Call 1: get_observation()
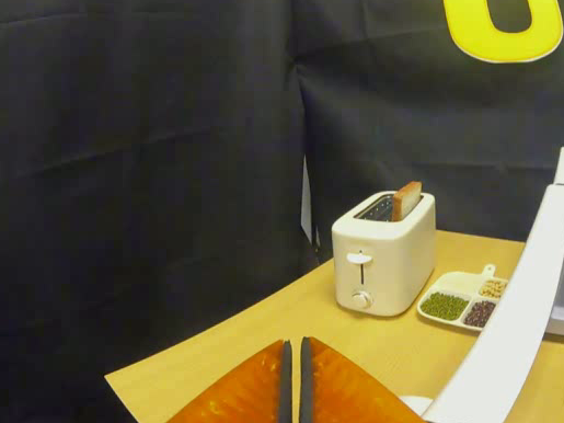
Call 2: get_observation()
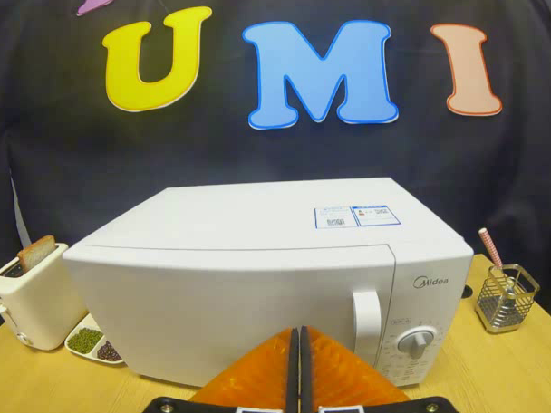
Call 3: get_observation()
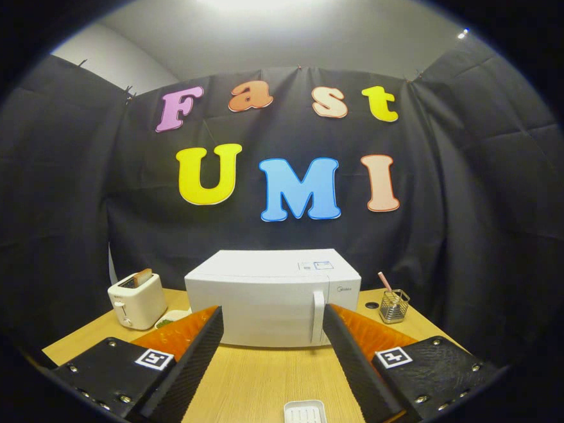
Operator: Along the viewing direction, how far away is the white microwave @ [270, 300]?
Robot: Roughly 421mm.
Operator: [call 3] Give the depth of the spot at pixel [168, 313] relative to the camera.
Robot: Looks like 564mm.
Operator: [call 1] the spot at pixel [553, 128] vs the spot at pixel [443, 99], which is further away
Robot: Farther: the spot at pixel [443, 99]
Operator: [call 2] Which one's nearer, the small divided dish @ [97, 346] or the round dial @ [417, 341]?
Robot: The nearer one is the round dial.
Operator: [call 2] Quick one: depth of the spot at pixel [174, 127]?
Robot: Close to 679mm.
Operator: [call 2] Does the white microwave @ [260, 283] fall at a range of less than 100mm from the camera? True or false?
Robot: False.
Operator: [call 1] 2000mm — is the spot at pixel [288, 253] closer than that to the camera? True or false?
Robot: True.
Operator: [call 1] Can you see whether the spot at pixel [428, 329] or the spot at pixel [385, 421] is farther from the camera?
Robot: That would be the spot at pixel [428, 329].
